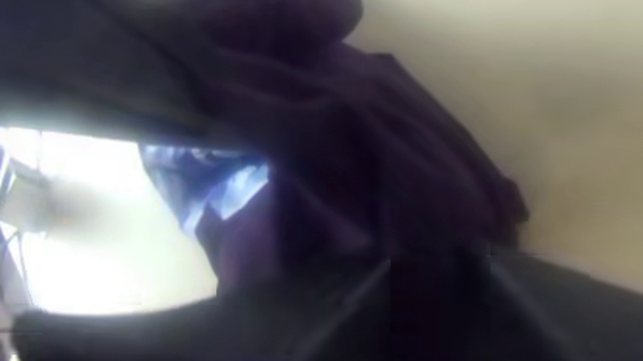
<question>the depth at the point at column 8, row 301 in mm?</question>
<answer>Approx. 578 millimetres.</answer>
<question>i need the depth for the point at column 517, row 24
Use mm.</question>
<answer>Approx. 351 millimetres.</answer>
<question>am i right that the point at column 19, row 260 is further from camera than the point at column 382, row 7
(yes/no)</question>
<answer>Yes.</answer>
